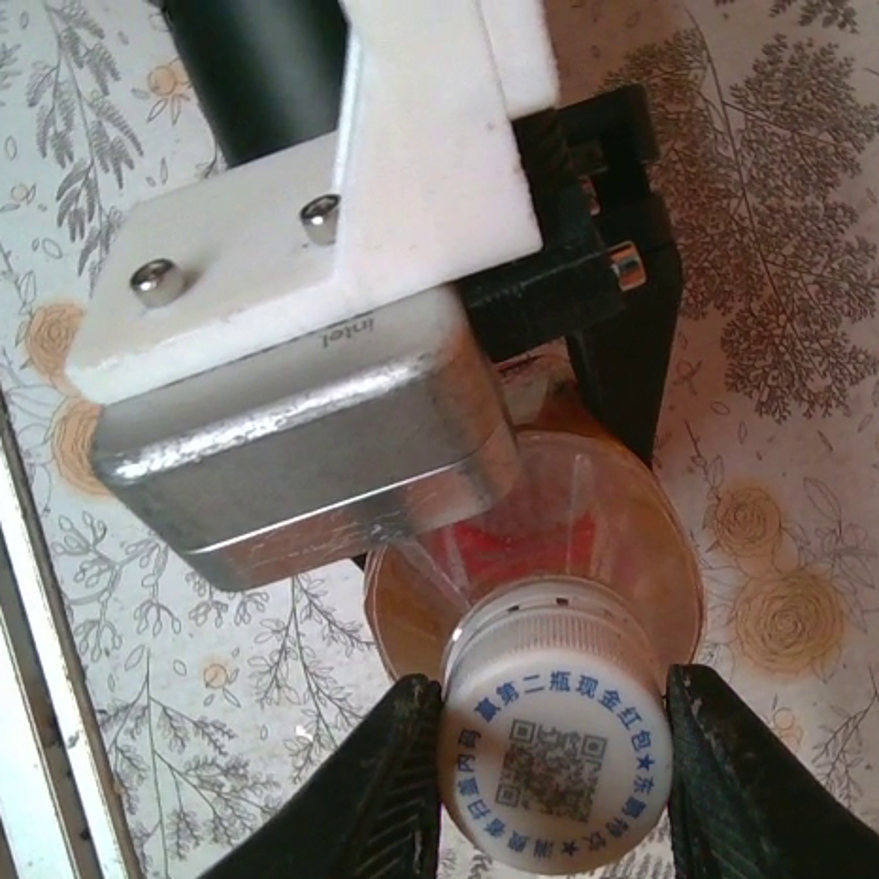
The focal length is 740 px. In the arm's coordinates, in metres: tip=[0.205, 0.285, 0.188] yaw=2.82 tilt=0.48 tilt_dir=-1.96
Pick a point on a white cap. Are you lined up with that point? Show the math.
White cap: at (544, 764)
Spot straight below the gripper: (552, 705)
Error right in the picture ~ -0.001 m
Error up in the picture ~ -0.006 m
Picture right, in the arm's axes = (cos(yaw), sin(yaw)) = (cos(2.82), sin(2.82)) = (-0.949, 0.316)
Picture up, in the arm's axes = (-sin(yaw), cos(yaw)) = (-0.316, -0.949)
Move = error right * picture right + error up * picture up = -0.001 * (-0.949, 0.316) + (-0.006) * (-0.316, -0.949) = (0.003, 0.005) m
Goal = tip + move = (0.205, 0.285) + (0.003, 0.005) = (0.208, 0.290) m
Distance to move = sqrt(0.003**2 + 0.005**2) = 0.006 m
Lined up (within 0.02 m)? 0.006 < 0.02, so yes
